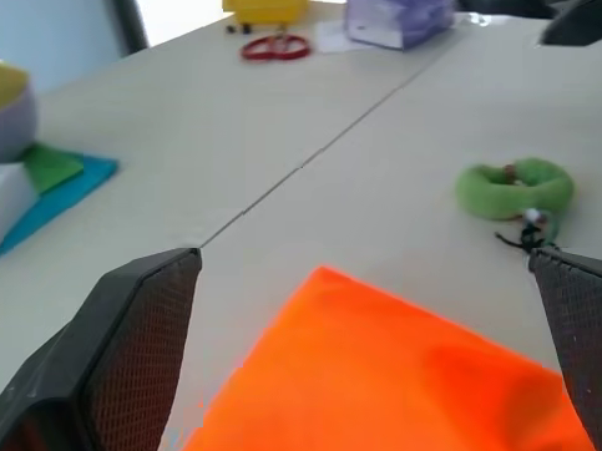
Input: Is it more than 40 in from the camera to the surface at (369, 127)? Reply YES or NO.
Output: NO
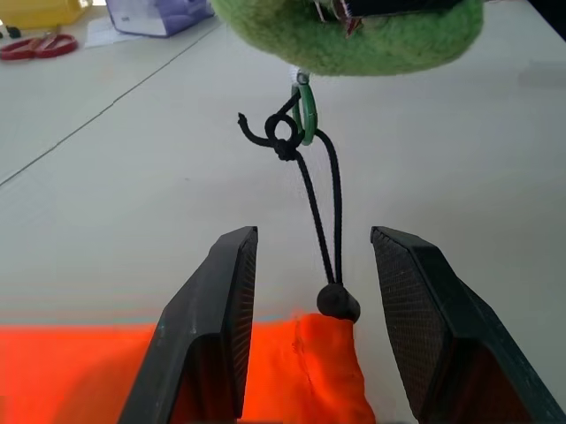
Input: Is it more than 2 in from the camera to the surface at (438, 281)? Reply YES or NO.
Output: YES
